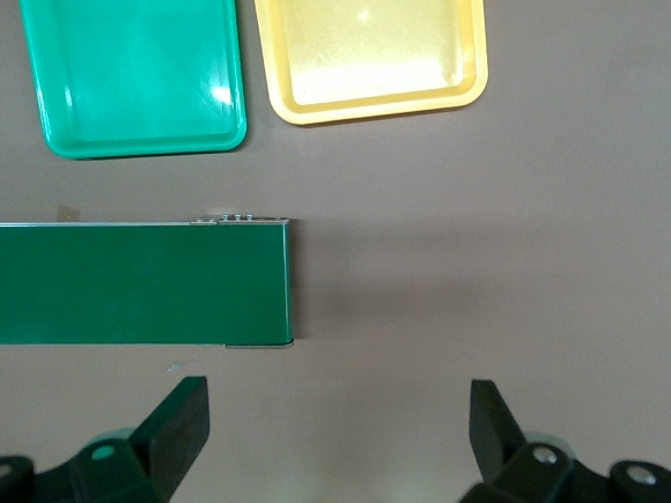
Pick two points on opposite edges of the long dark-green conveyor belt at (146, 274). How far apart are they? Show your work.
Actual span ≈ 15.0 cm
Edges: (146, 223), (146, 344)
Span in pixels = 344 − 223 = 121 px
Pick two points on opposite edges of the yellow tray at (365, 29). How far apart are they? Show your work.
Actual span ≈ 26.7 cm
Edges: (260, 37), (484, 21)
Span in pixels = √((484 − 260)² + (37 − 21)²) = 225 px
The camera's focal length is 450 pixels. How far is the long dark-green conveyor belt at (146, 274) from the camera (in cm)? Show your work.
Distance from the camera = focal length × actual span / span in pixels = 450 × 15.0 / 121 = 55.8 cm
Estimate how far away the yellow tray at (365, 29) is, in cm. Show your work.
Distance from the camera = focal length × actual span / span in pixels = 450 × 26.7 / 225 = 53.4 cm
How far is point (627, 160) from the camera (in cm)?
57.7
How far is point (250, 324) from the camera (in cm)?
54.6
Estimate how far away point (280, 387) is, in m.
0.633
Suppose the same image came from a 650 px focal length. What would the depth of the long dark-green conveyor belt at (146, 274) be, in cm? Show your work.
Distance from the camera = focal length × actual span / span in pixels = 650 × 15.0 / 121 = 80.6 cm
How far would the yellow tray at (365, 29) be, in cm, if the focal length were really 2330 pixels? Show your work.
Distance from the camera = focal length × actual span / span in pixels = 2330 × 26.7 / 225 = 276.5 cm
